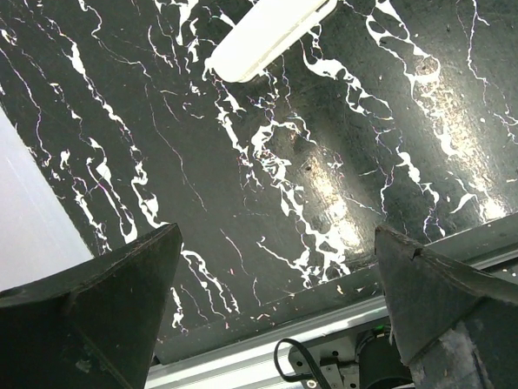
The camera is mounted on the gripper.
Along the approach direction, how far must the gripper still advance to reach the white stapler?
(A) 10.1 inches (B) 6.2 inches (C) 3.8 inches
(B) 6.2 inches
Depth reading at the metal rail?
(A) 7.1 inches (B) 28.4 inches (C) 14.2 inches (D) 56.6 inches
(C) 14.2 inches
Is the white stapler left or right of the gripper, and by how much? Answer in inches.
left: 0.2 inches
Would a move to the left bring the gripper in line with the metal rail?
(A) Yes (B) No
(A) Yes
